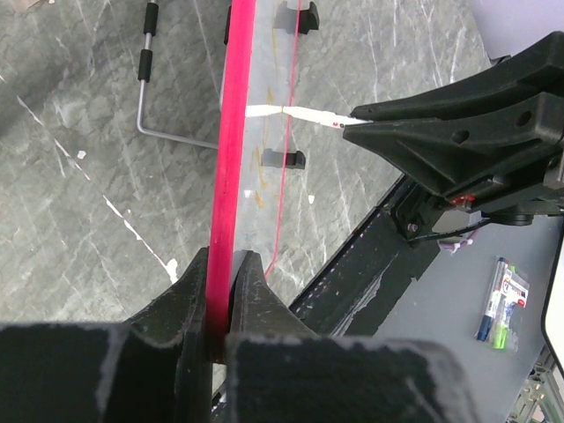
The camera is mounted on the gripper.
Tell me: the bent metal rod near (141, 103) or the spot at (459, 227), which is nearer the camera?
The bent metal rod near (141, 103) is closest.

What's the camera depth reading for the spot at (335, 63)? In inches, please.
It's roughly 17.9 inches from the lens.

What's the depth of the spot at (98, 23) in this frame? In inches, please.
That's 11.9 inches.

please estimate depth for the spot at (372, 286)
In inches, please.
That's 19.5 inches.

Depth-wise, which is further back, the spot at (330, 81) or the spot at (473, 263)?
My answer is the spot at (473, 263).

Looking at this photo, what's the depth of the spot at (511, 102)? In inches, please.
8.5 inches.

